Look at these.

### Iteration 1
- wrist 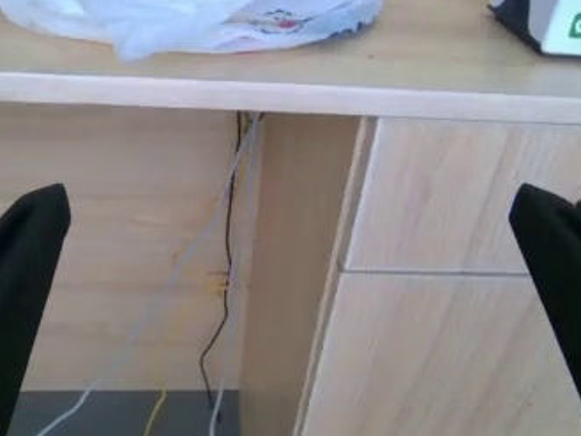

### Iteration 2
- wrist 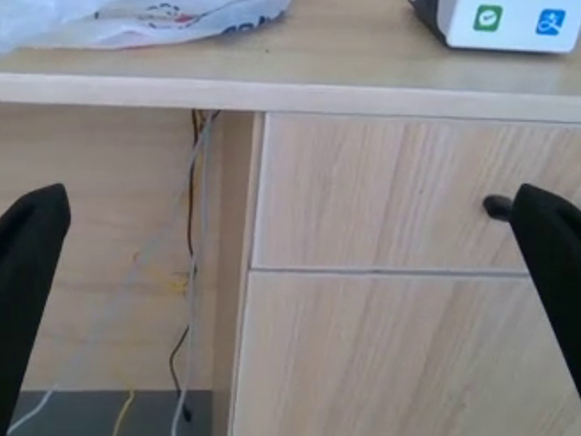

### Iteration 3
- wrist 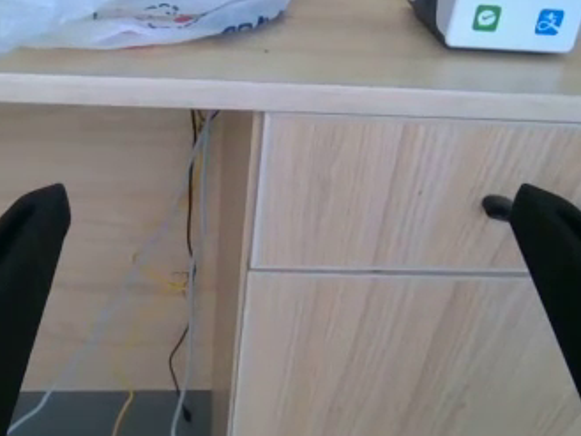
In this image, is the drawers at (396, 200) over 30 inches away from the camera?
Nope
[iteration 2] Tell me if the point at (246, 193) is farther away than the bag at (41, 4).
Yep
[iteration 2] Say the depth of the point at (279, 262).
17.6 inches
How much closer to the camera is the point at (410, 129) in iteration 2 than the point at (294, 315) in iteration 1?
9.2 inches
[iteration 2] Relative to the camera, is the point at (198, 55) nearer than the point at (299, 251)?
Yep
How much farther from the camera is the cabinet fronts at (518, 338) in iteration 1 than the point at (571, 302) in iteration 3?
16.9 inches
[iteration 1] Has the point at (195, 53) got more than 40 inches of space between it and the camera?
Nope
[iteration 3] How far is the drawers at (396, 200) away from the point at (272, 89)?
5.1 inches
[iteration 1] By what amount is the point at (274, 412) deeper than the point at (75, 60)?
14.7 inches
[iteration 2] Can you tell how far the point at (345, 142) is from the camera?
15.1 inches
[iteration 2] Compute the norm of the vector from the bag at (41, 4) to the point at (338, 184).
8.5 inches
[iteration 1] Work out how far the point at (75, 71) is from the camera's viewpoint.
13.1 inches
